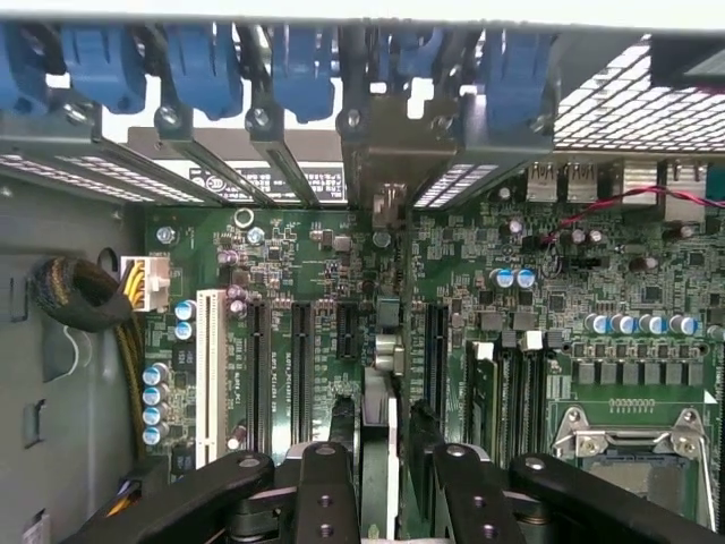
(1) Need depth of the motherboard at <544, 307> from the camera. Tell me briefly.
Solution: It's about 21.0 centimeters away.
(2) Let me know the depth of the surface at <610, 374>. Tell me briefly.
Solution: 20.3 centimeters, roughly.
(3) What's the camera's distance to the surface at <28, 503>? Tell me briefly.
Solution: I'd say 14.7 centimeters.
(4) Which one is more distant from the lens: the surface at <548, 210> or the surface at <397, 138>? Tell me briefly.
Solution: Looks like the surface at <548, 210>.
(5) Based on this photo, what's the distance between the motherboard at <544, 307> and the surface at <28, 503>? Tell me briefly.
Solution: Straight line: 21.5 centimeters.
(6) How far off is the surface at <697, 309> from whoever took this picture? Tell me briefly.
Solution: 21.1 centimeters, roughly.
